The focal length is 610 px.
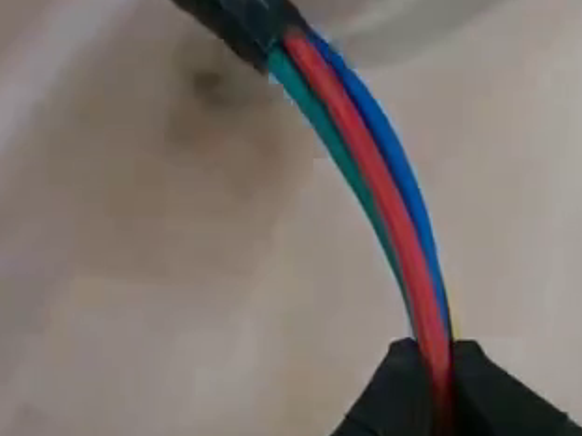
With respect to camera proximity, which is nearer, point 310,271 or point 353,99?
point 353,99

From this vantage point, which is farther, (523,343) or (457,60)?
(457,60)

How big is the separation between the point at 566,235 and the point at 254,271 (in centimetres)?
10.8

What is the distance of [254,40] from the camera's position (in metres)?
0.113

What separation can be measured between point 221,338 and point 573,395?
0.110 m

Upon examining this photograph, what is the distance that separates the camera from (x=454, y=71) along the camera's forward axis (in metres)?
0.216

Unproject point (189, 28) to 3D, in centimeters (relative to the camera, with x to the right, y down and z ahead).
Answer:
(-3.1, -6.0, 20.3)

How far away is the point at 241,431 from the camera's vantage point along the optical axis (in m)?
0.159

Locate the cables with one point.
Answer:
(407, 263)

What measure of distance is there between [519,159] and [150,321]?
13.4 cm

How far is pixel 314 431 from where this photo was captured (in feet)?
0.531

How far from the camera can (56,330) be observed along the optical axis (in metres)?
0.162

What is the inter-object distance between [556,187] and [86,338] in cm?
15.8

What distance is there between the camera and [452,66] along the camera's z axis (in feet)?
0.711

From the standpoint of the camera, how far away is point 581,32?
0.235m

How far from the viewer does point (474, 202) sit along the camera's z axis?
198 mm

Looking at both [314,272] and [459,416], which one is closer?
[459,416]

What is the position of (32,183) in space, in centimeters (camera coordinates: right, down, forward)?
(-6.9, -0.9, 17.6)
